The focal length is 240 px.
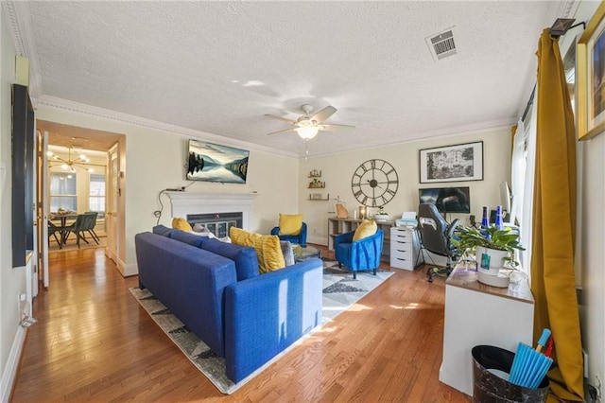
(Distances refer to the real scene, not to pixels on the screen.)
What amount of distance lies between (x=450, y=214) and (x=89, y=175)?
381 inches

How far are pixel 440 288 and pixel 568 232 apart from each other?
88.9 inches

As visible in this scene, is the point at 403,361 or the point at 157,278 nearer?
the point at 403,361

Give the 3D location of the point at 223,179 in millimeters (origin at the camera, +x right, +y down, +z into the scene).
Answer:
(-1577, -444, 4754)

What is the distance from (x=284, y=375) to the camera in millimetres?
1644

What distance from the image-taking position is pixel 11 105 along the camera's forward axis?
5.49 feet

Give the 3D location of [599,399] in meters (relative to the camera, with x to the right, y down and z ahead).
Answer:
(1.36, 0.90, 1.08)

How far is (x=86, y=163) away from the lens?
277 inches

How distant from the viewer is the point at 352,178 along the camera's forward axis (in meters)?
5.47

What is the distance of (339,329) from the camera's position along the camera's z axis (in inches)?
87.2

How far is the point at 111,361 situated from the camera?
5.80 feet

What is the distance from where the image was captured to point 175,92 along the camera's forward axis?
280 centimetres

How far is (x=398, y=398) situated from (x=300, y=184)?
213 inches

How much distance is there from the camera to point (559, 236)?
129 cm

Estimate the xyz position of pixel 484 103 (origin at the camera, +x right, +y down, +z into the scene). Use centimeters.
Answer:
(236, -127, 308)

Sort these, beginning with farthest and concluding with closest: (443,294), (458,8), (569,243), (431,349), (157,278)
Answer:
(443,294), (157,278), (431,349), (458,8), (569,243)

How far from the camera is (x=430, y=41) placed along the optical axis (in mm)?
1882

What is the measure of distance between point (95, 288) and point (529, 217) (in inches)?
191

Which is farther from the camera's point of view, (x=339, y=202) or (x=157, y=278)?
(x=339, y=202)

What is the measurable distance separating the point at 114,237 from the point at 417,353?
500 centimetres

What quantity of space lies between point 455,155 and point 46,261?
632 centimetres

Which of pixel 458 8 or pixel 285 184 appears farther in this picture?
pixel 285 184

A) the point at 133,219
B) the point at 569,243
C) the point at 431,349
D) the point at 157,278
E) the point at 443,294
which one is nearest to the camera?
the point at 569,243
